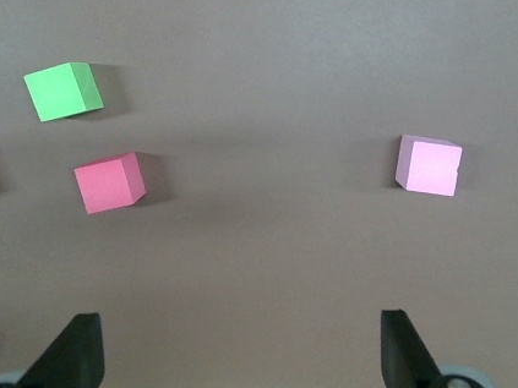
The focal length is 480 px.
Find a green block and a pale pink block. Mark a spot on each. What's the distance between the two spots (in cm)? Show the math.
Green block: pixel (64, 91), depth: about 56.2 cm
Pale pink block: pixel (427, 162), depth: about 56.8 cm
Difference in the image plane: about 44.2 cm
Depth difference = 56.8 - 56.2 = 0.6 cm
Straight-line distance = sqrt(difference in the image plane^2 + depth difference^2) = sqrt(44.2^2 + 0.6^2) = 44.2 cm
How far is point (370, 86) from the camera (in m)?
0.61
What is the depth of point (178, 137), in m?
0.63
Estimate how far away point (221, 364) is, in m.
0.69
